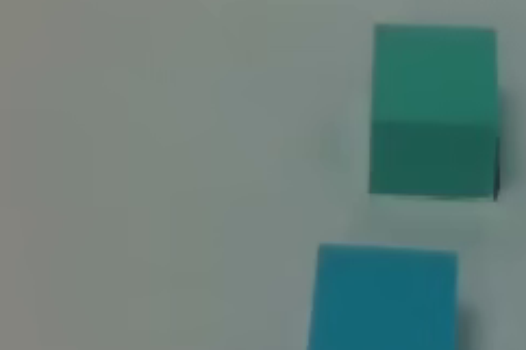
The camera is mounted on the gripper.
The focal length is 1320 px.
After rotating the image 180 degrees, would the sky-blue cube at (387, 338) be shown lower than the teal-green cube at (433, 109)?
A. no
B. yes
A. no
After a vertical flip (top swapped with bottom), which half of the image would the teal-green cube at (433, 109) be in, left or right?
A. left
B. right
B. right
